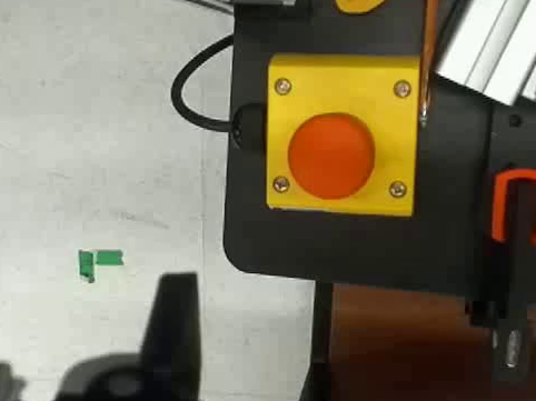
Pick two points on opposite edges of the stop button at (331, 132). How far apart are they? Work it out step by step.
Real size ≈ 7.5 cm
Endpoints: (261, 129), (417, 136)
Size in pixels = √((417 - 261)² + (136 - 129)²) = 156 px
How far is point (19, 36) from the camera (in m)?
1.225
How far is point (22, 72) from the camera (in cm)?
123.6
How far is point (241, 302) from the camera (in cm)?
122.5
